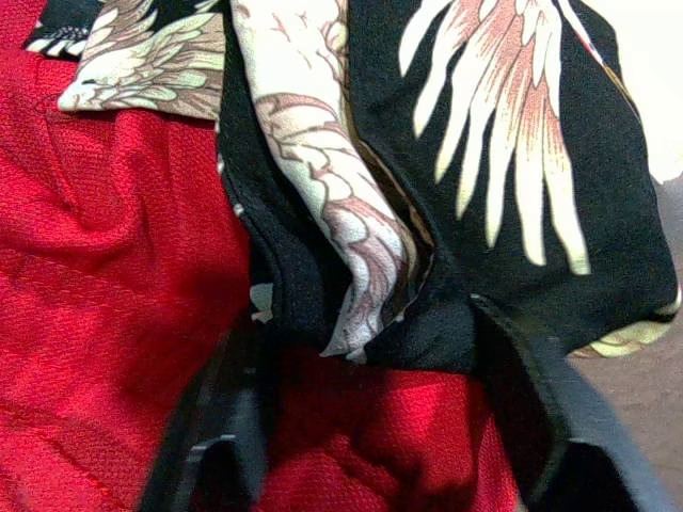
1. What's the distance from my viewpoint to point (x=591, y=282), in cm? Tell me briefly.
Point (x=591, y=282) sits about 10.8 cm away.
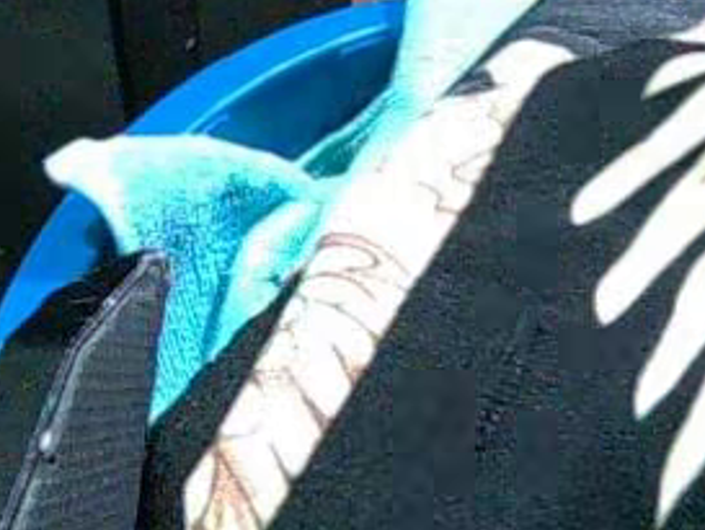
2. What's the distance from my viewpoint to point (x=695, y=435), in cm? Tell me briefly.
Point (x=695, y=435) sits about 11.2 cm away.
